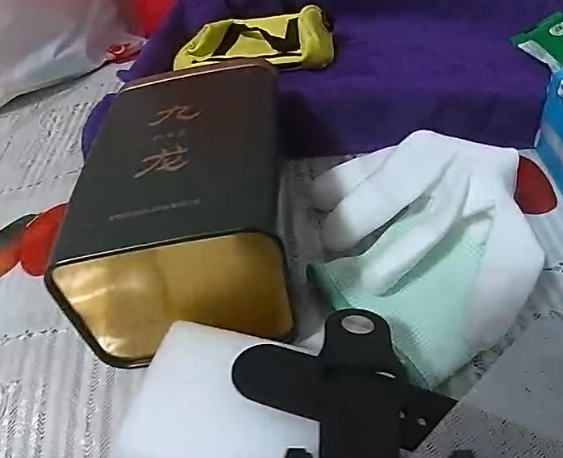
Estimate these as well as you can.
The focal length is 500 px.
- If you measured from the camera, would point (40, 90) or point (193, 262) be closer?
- The nearer one is point (193, 262).
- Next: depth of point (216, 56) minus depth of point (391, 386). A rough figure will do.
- by 208 millimeters
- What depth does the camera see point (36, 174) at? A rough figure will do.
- Somewhere near 304 millimeters.
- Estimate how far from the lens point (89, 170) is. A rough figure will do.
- I'd say 179 millimeters.
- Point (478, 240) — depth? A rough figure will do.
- Looks like 169 millimeters.
